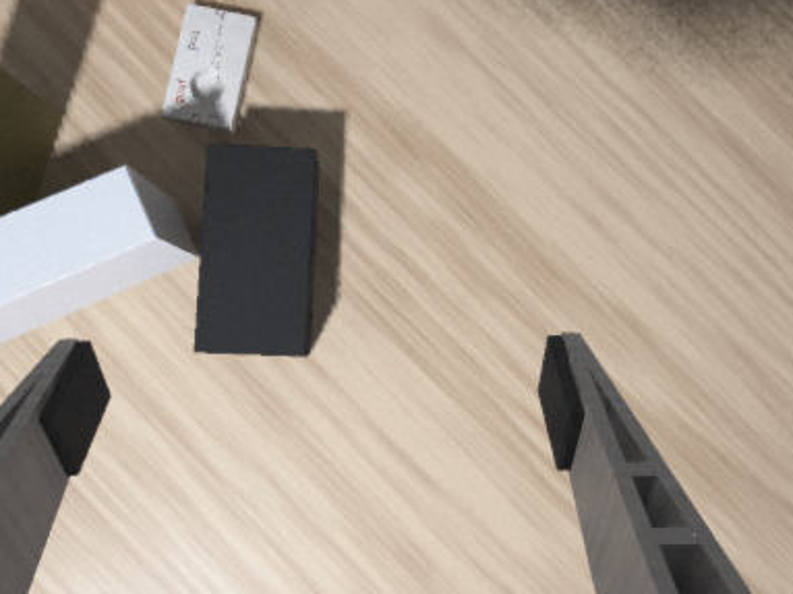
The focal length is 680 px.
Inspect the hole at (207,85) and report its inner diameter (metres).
0.02 m.

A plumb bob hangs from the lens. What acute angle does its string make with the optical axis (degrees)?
5°.

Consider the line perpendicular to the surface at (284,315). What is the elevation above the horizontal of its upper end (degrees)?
90°.

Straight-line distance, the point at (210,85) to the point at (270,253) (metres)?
0.11 m.

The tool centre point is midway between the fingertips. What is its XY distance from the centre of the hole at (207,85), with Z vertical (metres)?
0.15 m.

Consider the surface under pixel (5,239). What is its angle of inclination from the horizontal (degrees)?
0°.

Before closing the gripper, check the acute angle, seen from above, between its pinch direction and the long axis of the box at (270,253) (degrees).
87°.

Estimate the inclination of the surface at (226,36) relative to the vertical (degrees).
90°.

